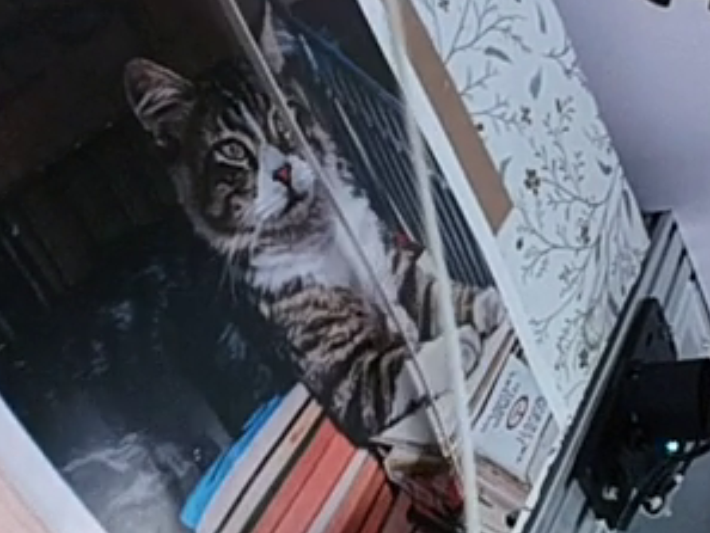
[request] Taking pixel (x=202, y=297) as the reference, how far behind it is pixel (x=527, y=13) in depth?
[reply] 0.245 m.
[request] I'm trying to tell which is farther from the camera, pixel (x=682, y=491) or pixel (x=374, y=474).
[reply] Pixel (x=682, y=491).
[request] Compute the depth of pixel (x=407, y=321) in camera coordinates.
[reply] 0.402 m.
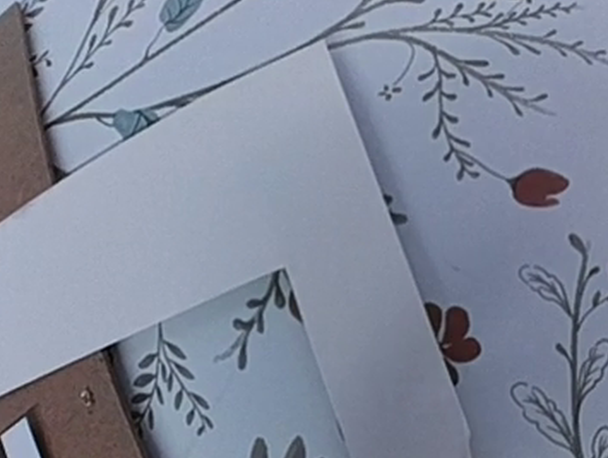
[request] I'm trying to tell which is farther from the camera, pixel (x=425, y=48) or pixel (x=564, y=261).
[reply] Pixel (x=425, y=48).
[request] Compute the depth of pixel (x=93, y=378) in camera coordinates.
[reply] 0.143 m.
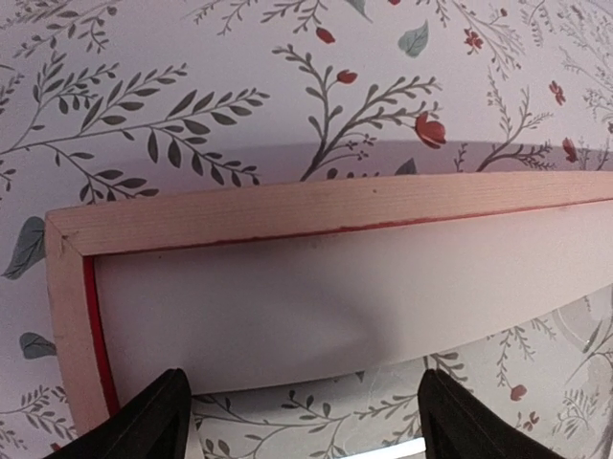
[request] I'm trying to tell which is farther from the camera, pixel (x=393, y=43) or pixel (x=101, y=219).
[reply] Pixel (x=393, y=43).
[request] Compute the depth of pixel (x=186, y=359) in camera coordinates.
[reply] 0.096 m.
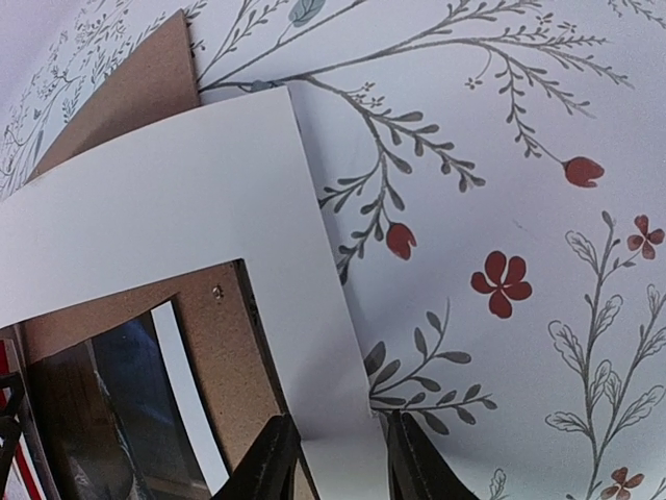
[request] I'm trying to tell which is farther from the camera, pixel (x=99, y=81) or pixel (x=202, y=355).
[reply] Pixel (x=99, y=81).
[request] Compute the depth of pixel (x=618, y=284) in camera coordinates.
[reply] 0.075 m.
